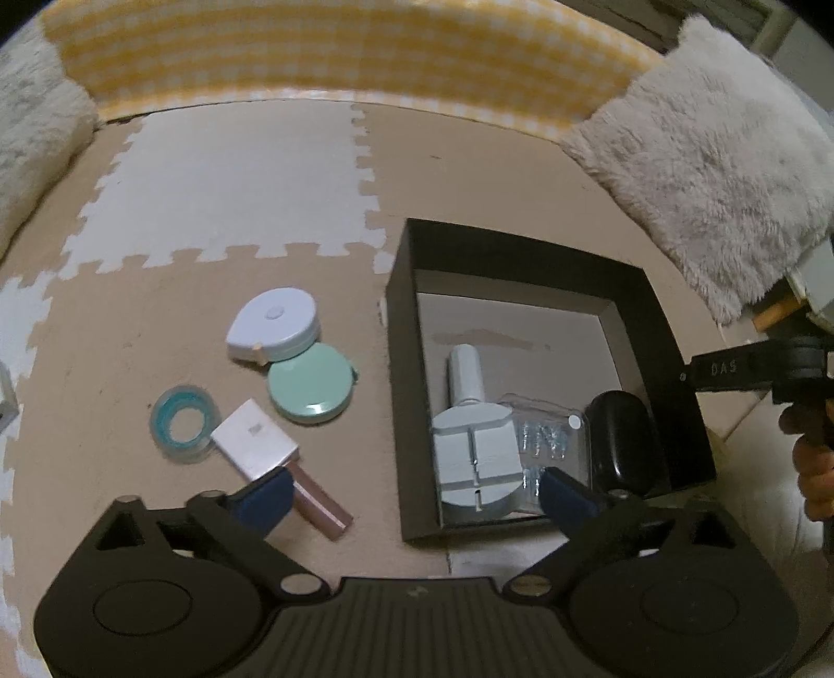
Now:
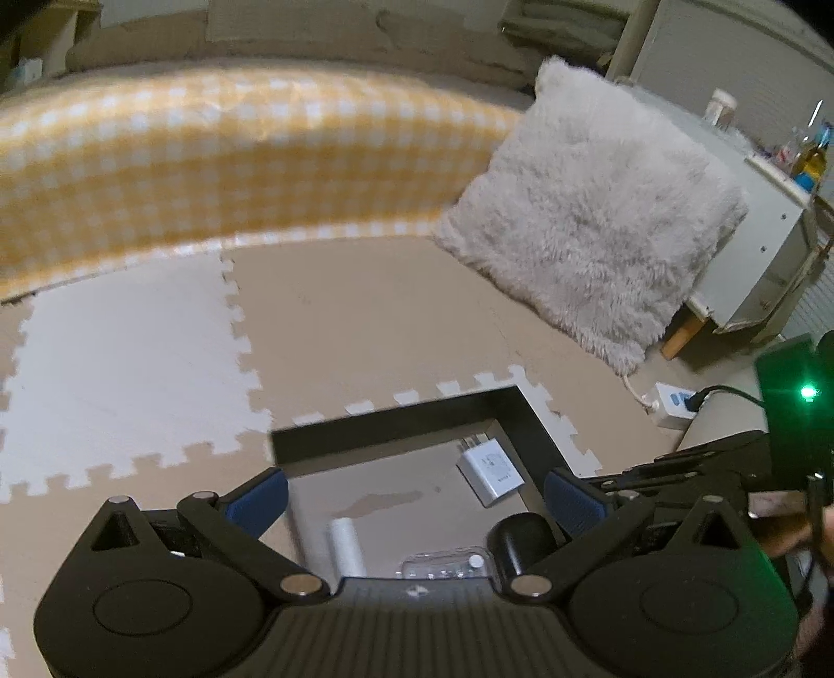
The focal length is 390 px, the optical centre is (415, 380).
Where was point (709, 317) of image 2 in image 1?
[806, 299]
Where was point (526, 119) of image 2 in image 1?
[668, 60]
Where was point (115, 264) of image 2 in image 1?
[239, 96]
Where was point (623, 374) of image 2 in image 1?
[718, 321]
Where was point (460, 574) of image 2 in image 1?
[553, 432]
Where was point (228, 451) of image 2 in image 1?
[334, 255]
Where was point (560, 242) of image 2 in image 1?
[685, 173]
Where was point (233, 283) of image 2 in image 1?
[362, 128]
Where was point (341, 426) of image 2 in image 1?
[471, 239]
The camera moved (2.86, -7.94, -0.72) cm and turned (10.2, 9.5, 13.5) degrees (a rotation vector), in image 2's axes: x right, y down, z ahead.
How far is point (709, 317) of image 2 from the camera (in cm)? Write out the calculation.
Match in image 1: (806, 299)
Lens distortion: too large to triangulate
Depth by eye ≈ 47.4 cm
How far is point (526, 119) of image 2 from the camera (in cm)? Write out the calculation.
Match in image 1: (668, 60)
Lens distortion: too large to triangulate
Depth by eye ≈ 45.3 cm
